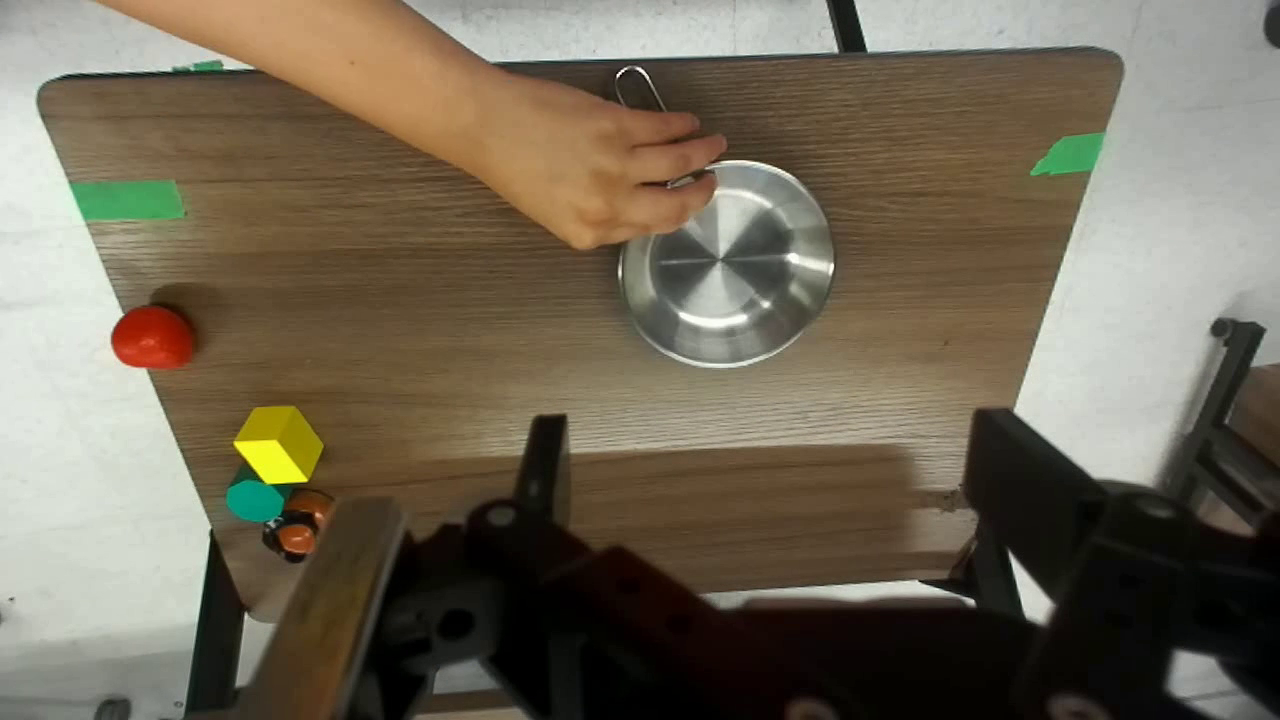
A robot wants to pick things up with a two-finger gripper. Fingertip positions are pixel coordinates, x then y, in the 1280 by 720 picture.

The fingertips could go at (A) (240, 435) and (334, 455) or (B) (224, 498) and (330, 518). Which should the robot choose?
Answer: A

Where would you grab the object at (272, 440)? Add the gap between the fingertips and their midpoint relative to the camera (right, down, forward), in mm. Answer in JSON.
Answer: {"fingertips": [[215, 443], [333, 479]], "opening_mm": 81, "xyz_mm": [-257, 73, 520]}

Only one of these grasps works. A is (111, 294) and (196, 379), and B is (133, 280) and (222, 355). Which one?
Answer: A

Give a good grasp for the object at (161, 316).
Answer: [[118, 294], [210, 365]]

